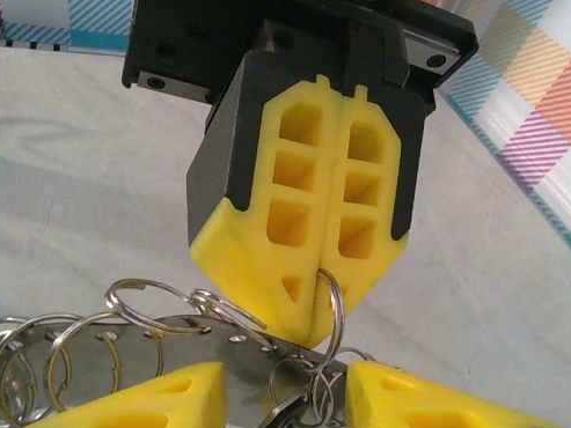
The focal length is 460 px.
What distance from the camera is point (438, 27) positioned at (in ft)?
0.443

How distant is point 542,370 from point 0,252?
0.515m

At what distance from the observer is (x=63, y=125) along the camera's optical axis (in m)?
0.510

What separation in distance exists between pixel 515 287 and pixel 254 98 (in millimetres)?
509

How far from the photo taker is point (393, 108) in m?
0.116

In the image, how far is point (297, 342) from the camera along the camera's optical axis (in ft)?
0.352

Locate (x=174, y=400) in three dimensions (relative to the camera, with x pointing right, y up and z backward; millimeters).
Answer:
(-18, -30, -73)

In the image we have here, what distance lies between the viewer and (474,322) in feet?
1.531

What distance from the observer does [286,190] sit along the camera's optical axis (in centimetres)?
10.4

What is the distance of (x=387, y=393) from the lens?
74 millimetres

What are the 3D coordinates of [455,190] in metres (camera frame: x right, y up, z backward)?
(0.232, 0.032, -0.622)

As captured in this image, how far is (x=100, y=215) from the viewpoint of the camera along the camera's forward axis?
17.19 inches

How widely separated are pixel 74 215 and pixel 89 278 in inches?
2.96

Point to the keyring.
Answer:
[332, 296]

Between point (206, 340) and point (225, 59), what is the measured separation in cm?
7.8

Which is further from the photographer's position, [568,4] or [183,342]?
[568,4]

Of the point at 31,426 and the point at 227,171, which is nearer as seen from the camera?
the point at 31,426

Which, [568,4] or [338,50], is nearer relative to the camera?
[338,50]
